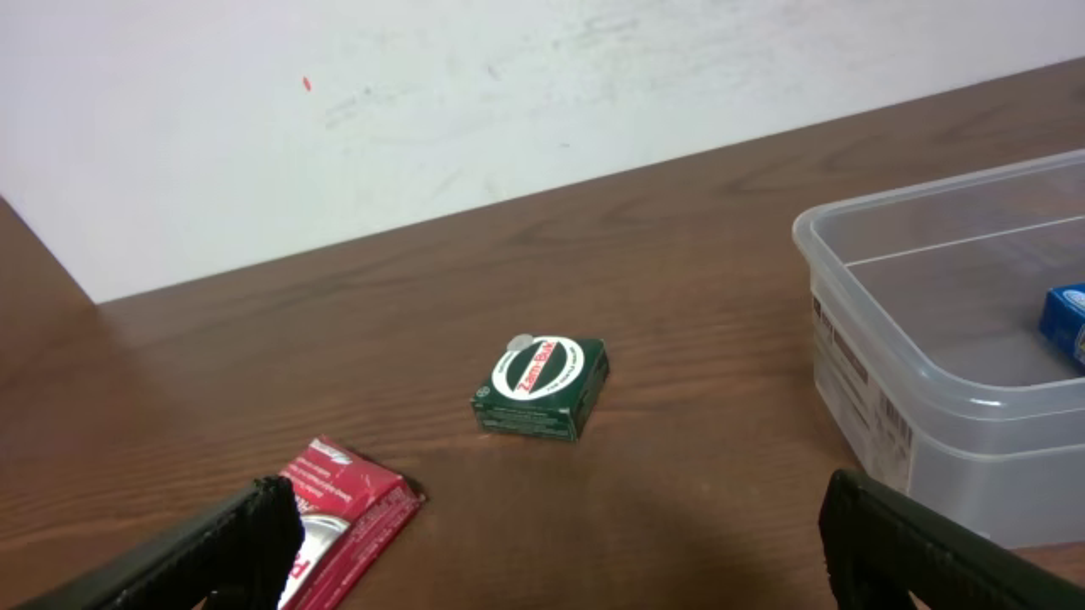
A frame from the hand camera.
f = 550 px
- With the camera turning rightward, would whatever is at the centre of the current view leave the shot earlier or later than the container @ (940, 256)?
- Earlier.
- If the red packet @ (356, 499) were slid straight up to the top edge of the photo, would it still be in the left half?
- Yes.
